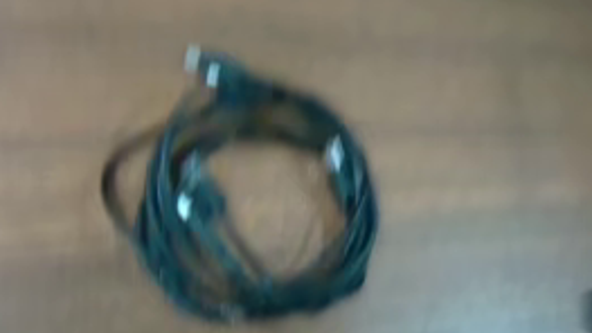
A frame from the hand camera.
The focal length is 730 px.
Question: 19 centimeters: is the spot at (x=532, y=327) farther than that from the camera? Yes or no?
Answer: Yes.

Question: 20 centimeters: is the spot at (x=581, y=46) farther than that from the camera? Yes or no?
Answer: Yes.

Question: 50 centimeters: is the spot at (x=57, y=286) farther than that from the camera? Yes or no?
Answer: No.

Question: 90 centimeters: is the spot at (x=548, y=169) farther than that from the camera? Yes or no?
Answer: No.

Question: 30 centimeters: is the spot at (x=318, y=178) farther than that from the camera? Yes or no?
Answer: Yes.

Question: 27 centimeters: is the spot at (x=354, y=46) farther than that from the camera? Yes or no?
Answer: Yes.

